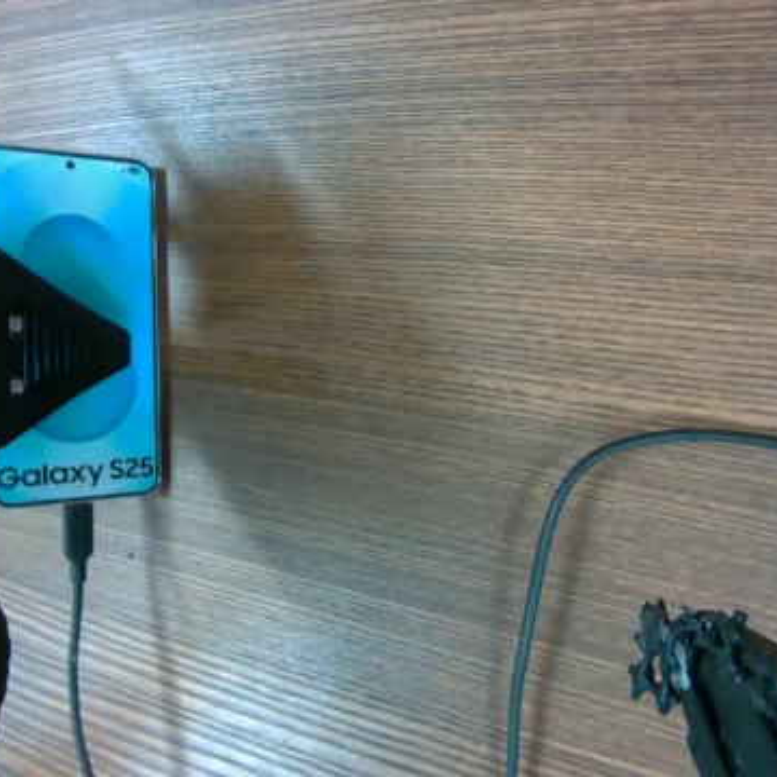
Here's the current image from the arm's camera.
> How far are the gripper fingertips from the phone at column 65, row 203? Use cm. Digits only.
22.5
